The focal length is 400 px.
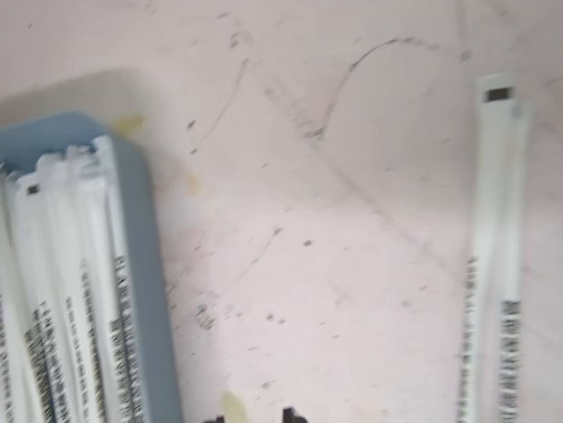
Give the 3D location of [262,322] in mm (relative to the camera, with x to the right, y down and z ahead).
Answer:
(-11, 56, 212)

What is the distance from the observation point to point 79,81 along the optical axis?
0.768 ft

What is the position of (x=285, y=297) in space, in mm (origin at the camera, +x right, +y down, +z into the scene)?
(1, 42, 210)

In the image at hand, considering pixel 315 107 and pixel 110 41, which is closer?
pixel 315 107

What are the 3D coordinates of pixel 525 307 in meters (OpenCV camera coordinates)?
(0.108, 0.040, 0.188)

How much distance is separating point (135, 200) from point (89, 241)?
0.04 m

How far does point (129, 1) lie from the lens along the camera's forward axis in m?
0.23

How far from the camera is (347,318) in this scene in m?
0.20

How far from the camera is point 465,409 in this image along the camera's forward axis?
0.19 m

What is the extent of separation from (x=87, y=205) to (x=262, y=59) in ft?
0.42

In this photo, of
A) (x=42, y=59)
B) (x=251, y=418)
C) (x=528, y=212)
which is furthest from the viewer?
(x=42, y=59)

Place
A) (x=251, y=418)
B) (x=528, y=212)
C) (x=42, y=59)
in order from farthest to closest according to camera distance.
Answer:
(x=42, y=59) > (x=251, y=418) > (x=528, y=212)

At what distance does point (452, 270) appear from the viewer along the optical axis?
0.19m

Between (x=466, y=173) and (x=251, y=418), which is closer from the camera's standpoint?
(x=466, y=173)

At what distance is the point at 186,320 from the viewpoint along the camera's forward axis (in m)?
0.22

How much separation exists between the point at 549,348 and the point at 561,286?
0.03 m

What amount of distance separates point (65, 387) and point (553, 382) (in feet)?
0.84

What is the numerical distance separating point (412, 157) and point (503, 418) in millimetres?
120

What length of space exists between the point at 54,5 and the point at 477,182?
0.26 metres

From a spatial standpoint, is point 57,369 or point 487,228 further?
point 57,369

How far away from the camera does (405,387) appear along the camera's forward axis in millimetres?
198

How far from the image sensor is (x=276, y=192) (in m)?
0.21

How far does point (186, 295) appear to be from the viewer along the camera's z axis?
0.724ft
